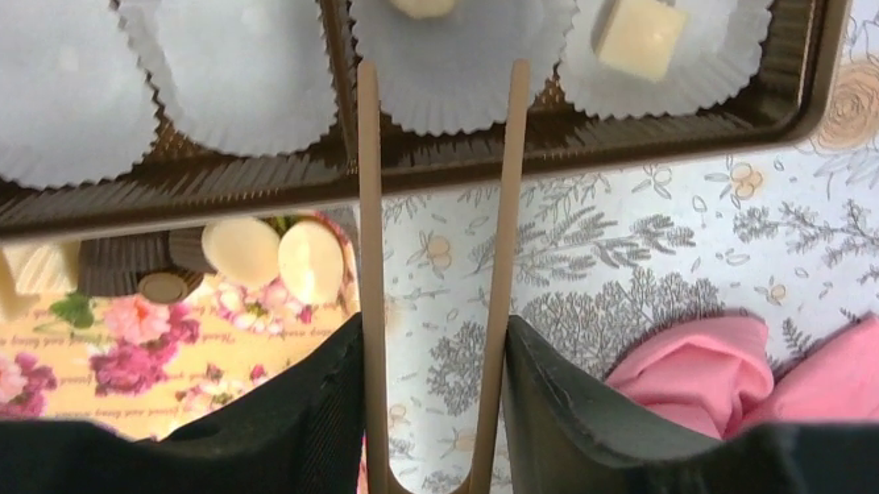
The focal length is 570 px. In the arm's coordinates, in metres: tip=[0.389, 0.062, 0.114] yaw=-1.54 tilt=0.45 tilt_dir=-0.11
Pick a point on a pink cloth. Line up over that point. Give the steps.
Pink cloth: at (696, 376)
Spot straight below the gripper: (422, 190)
Gap right in the picture ≈ 0.133 m
Gap up in the picture ≈ -0.095 m
Picture right, in the arm's axes = (cos(yaw), sin(yaw)) = (cos(-1.54), sin(-1.54)) = (0.031, -1.000)
Picture up, in the arm's axes = (-sin(yaw), cos(yaw)) = (1.000, 0.031)
Move = gap right × picture right + gap up × picture up = 0.133 × (0.031, -1.000) + (-0.095) × (1.000, 0.031) = (-0.091, -0.136) m
New position = tip + move = (0.389, 0.062) + (-0.091, -0.136) = (0.298, -0.074) m
Distance to move = √((-0.091)² + (-0.136)²) = 0.164 m
Lined up already (within 0.02 m)? 0.164 ≥ 0.02, so no
